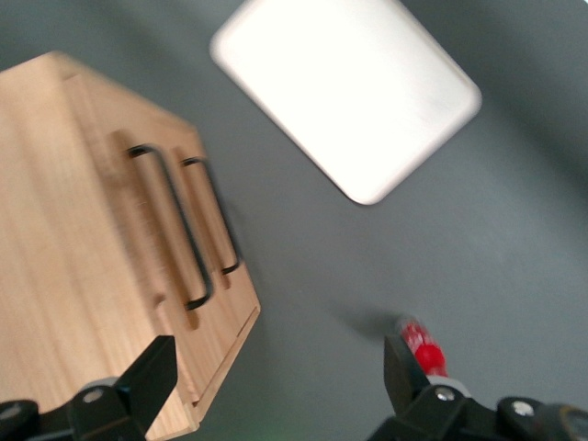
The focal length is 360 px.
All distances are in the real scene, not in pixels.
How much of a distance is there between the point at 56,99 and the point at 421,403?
13.29 inches

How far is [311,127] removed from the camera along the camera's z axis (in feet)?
1.946

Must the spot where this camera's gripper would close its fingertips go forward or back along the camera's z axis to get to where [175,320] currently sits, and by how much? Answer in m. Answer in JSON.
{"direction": "forward", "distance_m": 0.172}

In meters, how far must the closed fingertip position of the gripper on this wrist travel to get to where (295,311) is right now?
0.480

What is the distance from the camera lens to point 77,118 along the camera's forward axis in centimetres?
29.3

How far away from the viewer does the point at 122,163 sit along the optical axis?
0.330 meters

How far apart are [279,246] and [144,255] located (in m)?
0.320

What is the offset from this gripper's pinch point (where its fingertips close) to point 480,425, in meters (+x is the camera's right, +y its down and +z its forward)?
(0.057, 0.000, -0.065)

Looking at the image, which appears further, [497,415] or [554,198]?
[554,198]

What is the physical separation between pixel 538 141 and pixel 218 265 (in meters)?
0.537

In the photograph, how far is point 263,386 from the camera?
638 mm

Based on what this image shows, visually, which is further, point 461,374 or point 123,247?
point 461,374

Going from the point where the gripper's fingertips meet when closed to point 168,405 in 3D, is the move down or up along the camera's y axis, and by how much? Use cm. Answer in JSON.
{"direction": "down", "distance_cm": 10.6}

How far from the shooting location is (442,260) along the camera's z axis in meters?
0.593

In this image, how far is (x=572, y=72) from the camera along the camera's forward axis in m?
0.551

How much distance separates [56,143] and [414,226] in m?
0.503

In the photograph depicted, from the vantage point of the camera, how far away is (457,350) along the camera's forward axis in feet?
1.981

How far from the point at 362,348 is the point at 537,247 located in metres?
0.336

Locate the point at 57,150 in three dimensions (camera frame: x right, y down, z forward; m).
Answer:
(-0.200, -0.059, 0.292)

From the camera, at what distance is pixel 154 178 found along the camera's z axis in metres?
0.369

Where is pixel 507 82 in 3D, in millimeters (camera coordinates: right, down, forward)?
(335, -222, 560)

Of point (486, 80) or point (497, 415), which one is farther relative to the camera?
point (486, 80)

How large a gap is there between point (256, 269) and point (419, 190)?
0.308m

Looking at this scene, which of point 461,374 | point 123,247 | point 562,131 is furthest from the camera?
point 461,374

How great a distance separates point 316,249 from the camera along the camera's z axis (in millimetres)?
612

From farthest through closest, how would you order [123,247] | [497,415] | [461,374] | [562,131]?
1. [461,374]
2. [562,131]
3. [123,247]
4. [497,415]

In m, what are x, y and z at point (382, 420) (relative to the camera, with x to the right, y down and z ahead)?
(0.150, 0.355, 0.624)
